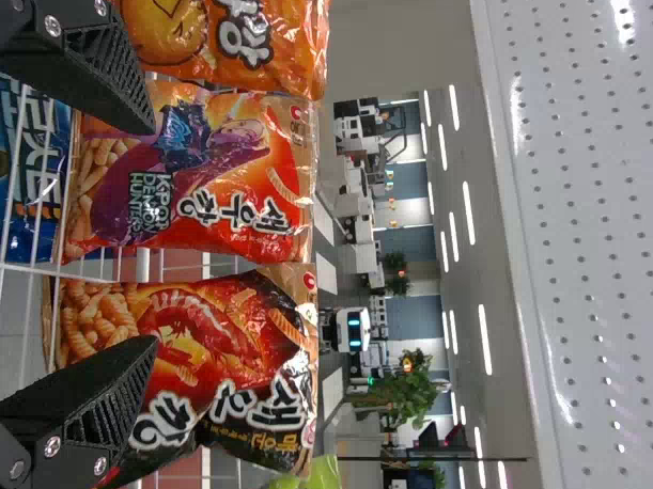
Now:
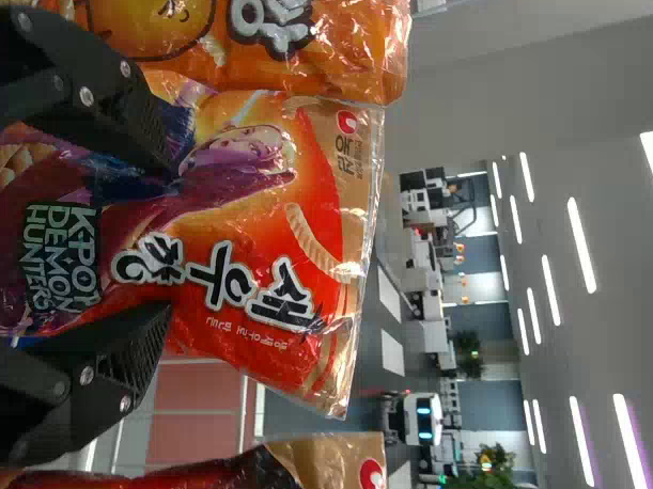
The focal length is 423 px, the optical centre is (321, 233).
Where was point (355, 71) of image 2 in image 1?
[297, 79]
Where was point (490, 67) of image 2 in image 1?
[416, 8]
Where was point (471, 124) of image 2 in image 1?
[399, 60]
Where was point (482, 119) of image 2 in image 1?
[409, 56]
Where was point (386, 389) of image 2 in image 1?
[320, 306]
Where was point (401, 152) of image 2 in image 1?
[334, 85]
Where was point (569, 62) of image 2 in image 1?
hidden
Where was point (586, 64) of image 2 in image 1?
hidden
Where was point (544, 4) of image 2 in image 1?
out of view
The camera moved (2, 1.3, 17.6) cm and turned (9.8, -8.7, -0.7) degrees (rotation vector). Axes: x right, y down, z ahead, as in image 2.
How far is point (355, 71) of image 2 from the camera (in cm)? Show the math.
Match in image 1: (297, 79)
Lens distortion: small
With the camera's turn undone = (297, 79) rotated by (-9.8, 8.7, 0.7) degrees = (363, 157)
Disparity in y = 157 - 71 = 86 px
Pixels from centre = 157 - 233 = -76 px
Depth = (focal length * move down - pixels from centre * move ahead) / disparity = (423 * 1.3 - (-76) * 17.6) / 86 = (549.9 - (-1337.6)) / 86 = 1887.5 / 86 = 21.9 cm
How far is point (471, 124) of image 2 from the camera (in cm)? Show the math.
Match in image 1: (399, 60)
Lens distortion: small
With the camera's turn undone = (399, 60) rotated by (-9.8, 8.7, 0.7) degrees = (464, 136)
Disparity in y = 136 - 124 = 12 px
Pixels from centre = 136 - 233 = -97 px
Depth = (focal length * move down - pixels from centre * move ahead) / disparity = (423 * 1.3 - (-97) * 17.6) / 12 = (549.9 - (-1707.2)) / 12 = 2257.1 / 12 = 188.1 cm
